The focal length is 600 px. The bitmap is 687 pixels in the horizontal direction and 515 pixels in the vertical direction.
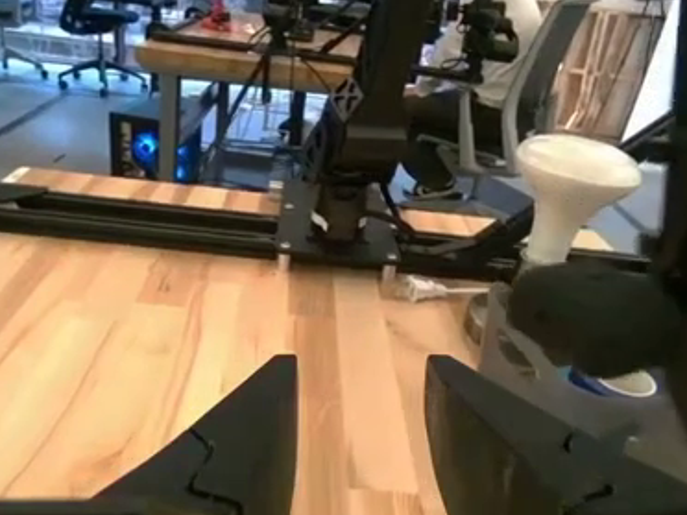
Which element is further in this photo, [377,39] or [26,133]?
[26,133]

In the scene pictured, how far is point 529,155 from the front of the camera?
46.3 cm

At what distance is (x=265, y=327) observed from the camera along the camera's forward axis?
501 mm

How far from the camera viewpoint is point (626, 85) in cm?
410.9

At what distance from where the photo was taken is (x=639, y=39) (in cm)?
401.9

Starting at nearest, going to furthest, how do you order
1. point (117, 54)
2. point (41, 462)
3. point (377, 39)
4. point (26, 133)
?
point (41, 462) → point (377, 39) → point (26, 133) → point (117, 54)

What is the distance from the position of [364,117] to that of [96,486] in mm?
366

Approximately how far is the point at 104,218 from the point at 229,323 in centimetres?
21.1

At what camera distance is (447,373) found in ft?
0.318

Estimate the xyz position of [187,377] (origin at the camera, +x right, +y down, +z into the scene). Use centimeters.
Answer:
(-11.4, 8.8, 42.7)

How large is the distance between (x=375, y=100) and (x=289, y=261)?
0.607 ft

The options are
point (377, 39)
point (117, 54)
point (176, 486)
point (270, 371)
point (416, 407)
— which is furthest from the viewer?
point (117, 54)

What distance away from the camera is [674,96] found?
24.0 centimetres

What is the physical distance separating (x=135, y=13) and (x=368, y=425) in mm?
3955

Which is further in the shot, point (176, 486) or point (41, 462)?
point (41, 462)

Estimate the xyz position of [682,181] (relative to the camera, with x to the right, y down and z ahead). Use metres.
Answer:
(0.133, -0.030, 0.242)

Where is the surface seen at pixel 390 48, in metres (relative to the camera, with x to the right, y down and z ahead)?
(0.038, -0.172, 0.502)

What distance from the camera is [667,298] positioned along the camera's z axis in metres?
0.227

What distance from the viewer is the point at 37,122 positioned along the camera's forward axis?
3652mm

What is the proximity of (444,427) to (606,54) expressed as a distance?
15.024 ft

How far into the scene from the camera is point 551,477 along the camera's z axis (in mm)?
64

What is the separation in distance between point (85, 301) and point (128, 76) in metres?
4.173
